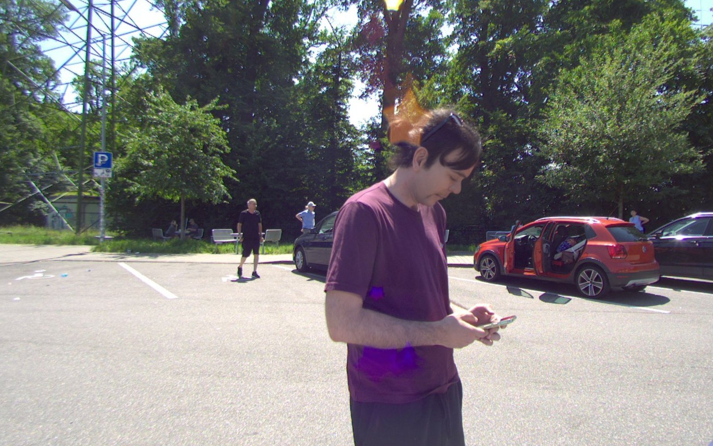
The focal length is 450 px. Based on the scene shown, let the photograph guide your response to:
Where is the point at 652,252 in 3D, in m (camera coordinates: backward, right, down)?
(-8.08, 5.49, 0.52)

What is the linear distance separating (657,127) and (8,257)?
74.2ft

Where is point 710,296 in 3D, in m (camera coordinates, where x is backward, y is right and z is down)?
(-8.11, 6.59, 1.31)

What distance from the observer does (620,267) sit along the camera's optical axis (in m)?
7.77

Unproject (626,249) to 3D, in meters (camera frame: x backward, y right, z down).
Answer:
(-7.91, 4.88, 0.45)

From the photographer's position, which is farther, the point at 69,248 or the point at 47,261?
the point at 69,248

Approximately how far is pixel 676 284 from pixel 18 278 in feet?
48.1

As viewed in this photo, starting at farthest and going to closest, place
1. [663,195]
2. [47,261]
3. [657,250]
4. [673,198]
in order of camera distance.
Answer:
[673,198] > [663,195] > [47,261] > [657,250]

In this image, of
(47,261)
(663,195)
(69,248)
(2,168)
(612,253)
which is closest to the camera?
(612,253)

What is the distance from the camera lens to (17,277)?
10.6 meters

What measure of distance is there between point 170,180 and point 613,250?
50.4ft

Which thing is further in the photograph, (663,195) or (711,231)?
(663,195)

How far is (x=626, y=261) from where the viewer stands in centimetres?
777

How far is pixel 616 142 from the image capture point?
51.0 feet

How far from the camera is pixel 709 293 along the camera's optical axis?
837 cm

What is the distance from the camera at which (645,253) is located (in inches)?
315

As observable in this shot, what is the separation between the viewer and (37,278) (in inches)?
408

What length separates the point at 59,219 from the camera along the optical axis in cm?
3884

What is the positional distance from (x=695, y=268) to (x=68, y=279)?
44.4ft

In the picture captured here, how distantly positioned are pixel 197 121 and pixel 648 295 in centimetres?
1592

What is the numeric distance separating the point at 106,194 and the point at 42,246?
41.6 feet

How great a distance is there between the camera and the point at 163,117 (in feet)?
60.4

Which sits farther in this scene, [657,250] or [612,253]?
[657,250]
